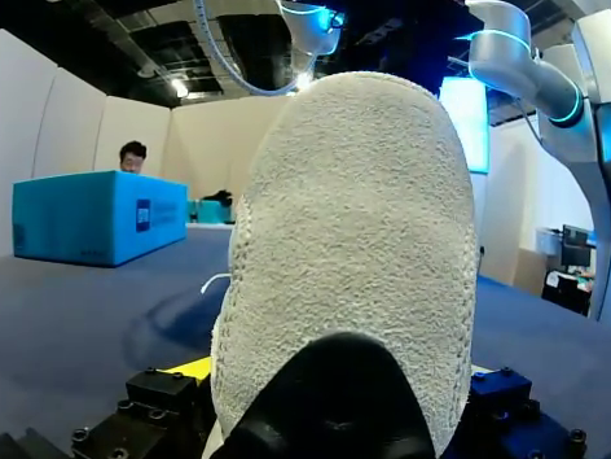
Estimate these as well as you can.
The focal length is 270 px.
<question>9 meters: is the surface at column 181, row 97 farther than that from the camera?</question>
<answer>No</answer>
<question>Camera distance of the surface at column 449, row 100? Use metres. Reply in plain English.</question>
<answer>Estimated at 1.46 meters.</answer>
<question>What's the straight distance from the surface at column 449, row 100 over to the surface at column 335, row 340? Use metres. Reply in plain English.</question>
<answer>It comes to 1.89 meters.</answer>
